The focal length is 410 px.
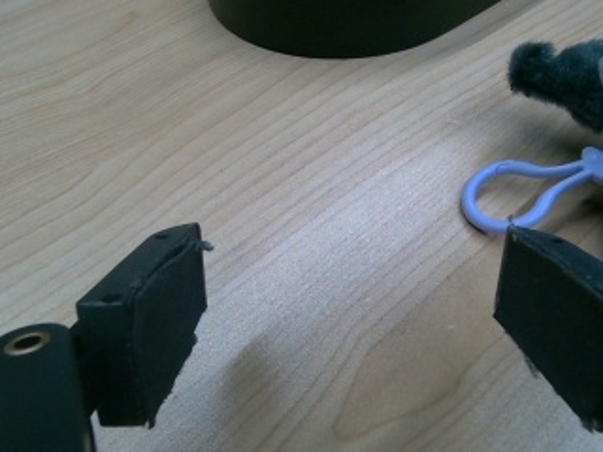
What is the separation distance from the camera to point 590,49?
12.5 cm

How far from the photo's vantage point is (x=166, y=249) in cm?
8.3

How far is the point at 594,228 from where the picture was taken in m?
0.131

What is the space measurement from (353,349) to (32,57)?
0.694ft

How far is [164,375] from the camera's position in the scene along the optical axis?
7.8 centimetres

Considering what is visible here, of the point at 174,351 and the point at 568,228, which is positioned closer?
the point at 174,351

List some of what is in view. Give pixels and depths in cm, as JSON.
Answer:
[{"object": "lilac clip", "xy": [522, 189], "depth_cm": 14.1}]

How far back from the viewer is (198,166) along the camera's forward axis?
158 mm

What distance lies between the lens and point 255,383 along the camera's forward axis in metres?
0.113

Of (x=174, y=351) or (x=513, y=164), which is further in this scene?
(x=513, y=164)

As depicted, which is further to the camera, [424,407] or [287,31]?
[287,31]

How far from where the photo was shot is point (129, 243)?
0.461ft

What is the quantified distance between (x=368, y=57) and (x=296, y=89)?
0.127 ft

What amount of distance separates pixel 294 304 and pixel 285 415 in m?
0.031

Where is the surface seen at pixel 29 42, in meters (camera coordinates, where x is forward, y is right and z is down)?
(0.214, -0.141, -0.095)

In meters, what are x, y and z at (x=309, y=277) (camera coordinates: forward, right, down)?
(0.129, 0.003, 0.016)

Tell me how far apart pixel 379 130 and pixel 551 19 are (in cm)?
11.6

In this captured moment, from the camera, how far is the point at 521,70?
136 mm
